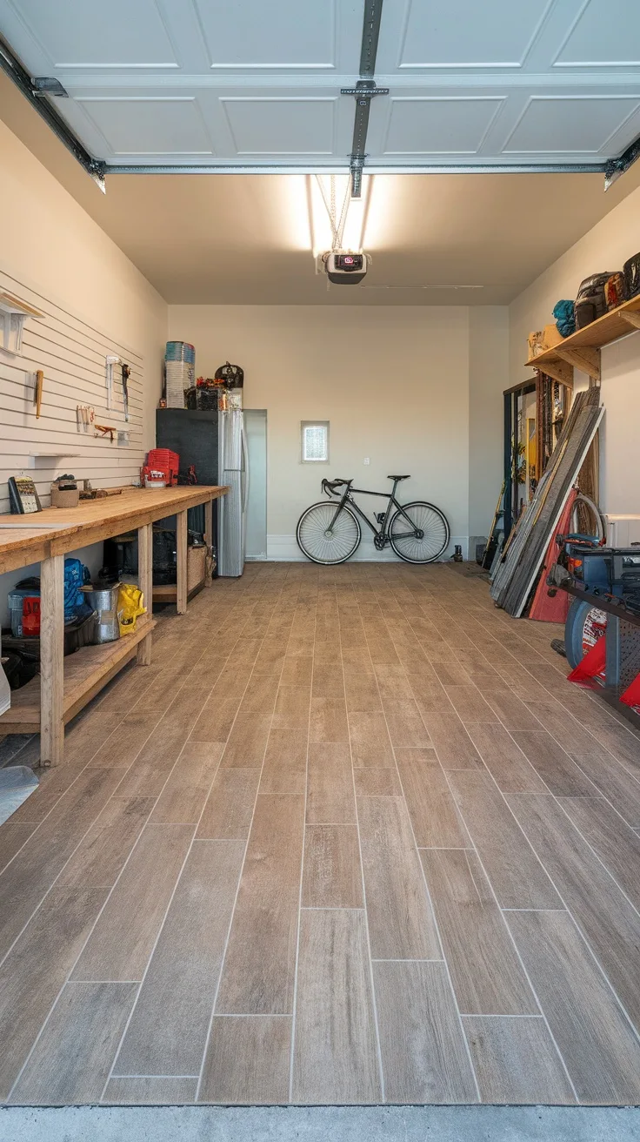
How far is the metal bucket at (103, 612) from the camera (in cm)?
368.4
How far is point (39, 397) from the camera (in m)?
4.32
